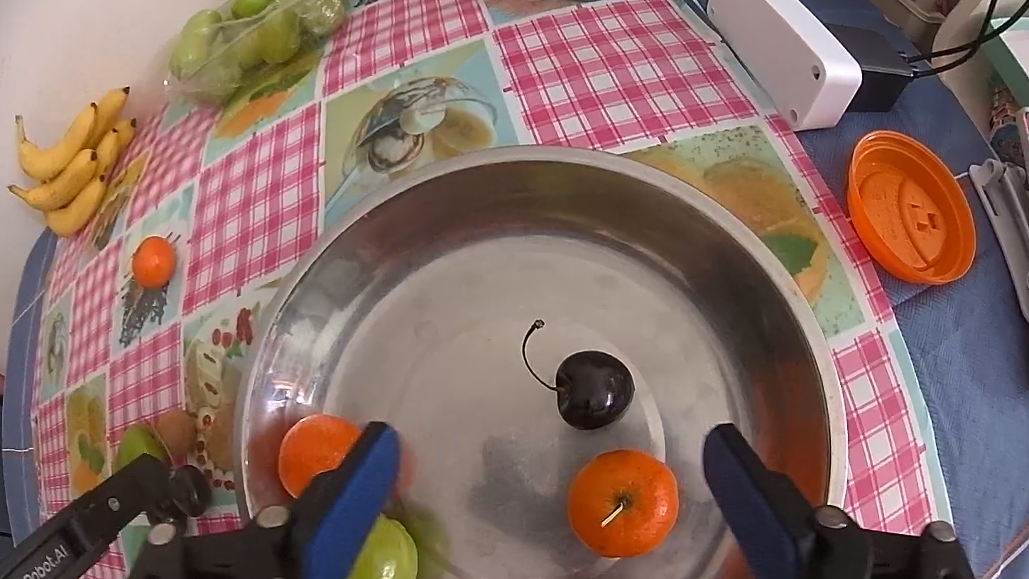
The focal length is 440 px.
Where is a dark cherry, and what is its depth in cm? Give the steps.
Location: (592, 387)
Edge pixels: (558, 409), (587, 350)
Apparent span = sqrt((587 - 558)**2 + (409 - 350)**2) = 66 px
Real span ~ 2.2 cm
Depth = focal length * real span / apparent span = 440 * 2.2 / 66 = 14.7 cm
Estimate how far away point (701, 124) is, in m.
0.20
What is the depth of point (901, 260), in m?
0.15
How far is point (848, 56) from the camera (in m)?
0.15
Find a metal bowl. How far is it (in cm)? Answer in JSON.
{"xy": [406, 313], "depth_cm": 18.4}
